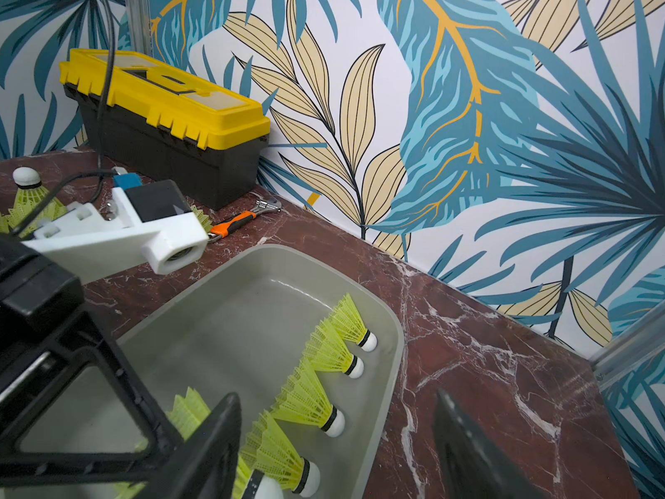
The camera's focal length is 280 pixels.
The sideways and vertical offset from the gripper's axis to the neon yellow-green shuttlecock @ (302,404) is 0.037 meters left and 0.184 meters down.
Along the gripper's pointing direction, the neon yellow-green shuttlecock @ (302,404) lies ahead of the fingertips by 0.133 meters.
